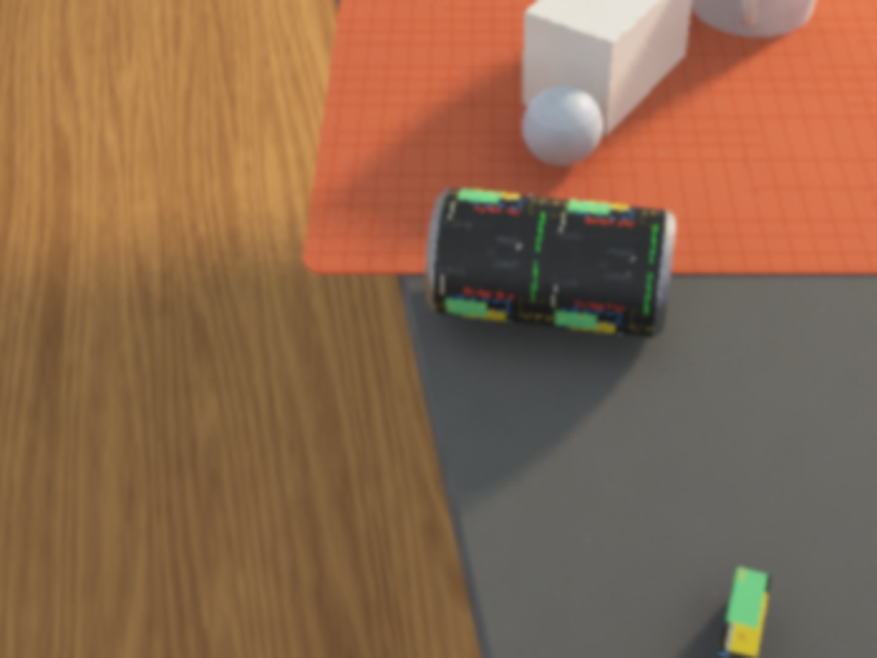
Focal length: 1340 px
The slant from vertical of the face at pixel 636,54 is 0 degrees.
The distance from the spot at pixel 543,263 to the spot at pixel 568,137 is 135 millimeters.
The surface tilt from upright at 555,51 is 0 degrees.
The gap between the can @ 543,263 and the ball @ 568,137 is 73 millimeters.
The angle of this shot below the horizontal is 46 degrees.
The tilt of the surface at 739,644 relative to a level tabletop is 0 degrees.
